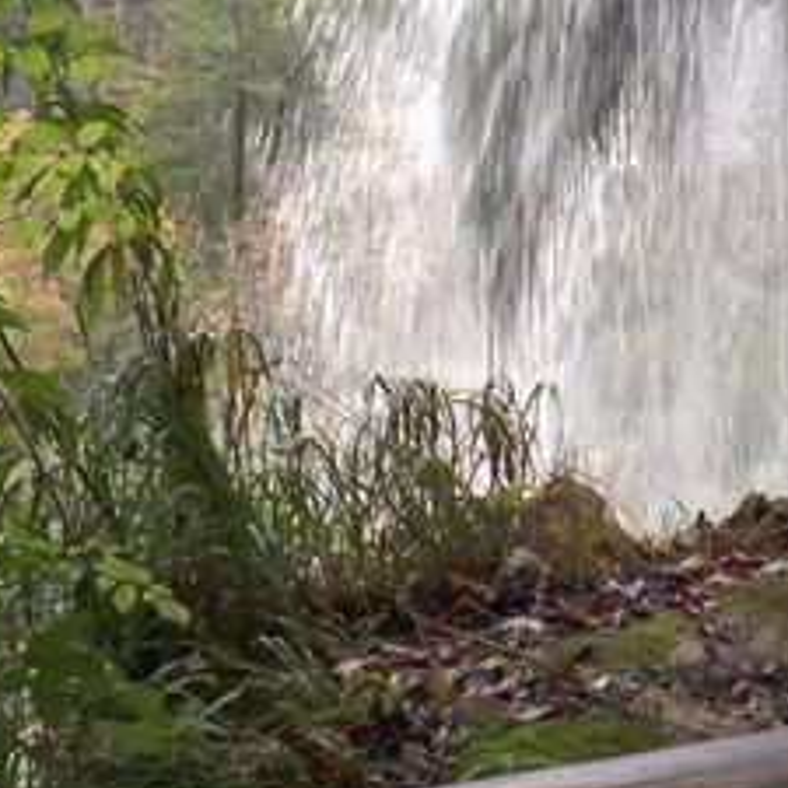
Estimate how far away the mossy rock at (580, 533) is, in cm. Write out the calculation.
Edges: (536, 488), (595, 577)
Real size ≈ 26.8 cm
Size in the image = √((595 - 536)² + (577 - 488)²) = 107 px
Focal length ≈ 1930 px
Distance from the camera = focal length · real size / size in the image = 1930 · 26.8 / 107 = 483.4 cm
